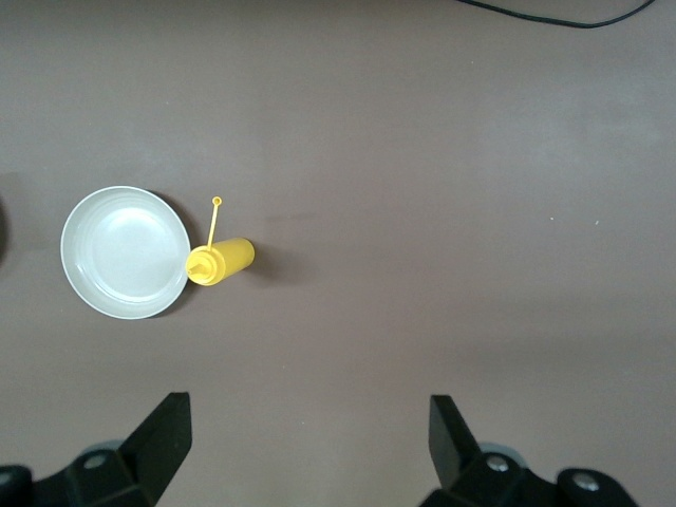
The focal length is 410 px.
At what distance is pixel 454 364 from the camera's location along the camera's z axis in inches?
24.66

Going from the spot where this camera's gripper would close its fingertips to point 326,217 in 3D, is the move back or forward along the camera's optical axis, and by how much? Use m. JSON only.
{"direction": "forward", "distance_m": 0.443}

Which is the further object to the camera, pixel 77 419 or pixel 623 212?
pixel 77 419

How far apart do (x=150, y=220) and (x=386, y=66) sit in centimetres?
41.3

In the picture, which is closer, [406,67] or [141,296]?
[406,67]

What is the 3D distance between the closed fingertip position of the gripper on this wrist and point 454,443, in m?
0.065

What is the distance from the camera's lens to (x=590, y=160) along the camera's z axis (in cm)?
58.1

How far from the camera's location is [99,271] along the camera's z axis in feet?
2.051

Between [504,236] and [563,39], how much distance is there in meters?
0.283

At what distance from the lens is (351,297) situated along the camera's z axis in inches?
24.39

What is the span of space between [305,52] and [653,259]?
0.589 meters

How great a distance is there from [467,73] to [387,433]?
21.83 inches

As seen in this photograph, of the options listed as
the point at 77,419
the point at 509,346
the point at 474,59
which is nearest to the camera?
the point at 474,59

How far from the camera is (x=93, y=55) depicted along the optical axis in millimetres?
593

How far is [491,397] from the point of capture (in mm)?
630

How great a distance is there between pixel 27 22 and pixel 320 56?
430 millimetres

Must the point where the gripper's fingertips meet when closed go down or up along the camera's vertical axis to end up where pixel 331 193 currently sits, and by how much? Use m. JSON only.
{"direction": "up", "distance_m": 0.150}

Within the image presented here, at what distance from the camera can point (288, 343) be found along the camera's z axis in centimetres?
63.3

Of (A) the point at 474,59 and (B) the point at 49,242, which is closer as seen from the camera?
(A) the point at 474,59

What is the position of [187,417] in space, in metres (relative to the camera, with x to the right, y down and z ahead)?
(-0.057, 0.060, 0.151)

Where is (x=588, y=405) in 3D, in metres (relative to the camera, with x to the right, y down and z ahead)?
(0.383, 0.231, 0.625)

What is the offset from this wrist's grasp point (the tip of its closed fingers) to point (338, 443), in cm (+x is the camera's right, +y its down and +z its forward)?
(0.7, 24.0, 48.7)

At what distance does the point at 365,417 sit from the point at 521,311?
0.290 meters

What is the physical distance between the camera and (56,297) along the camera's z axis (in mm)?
642

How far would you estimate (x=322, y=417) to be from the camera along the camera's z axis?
646 mm

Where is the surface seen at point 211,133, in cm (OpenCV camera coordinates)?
(-19.0, -17.9, 60.0)

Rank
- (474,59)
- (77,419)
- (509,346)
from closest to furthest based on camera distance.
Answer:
(474,59) < (509,346) < (77,419)
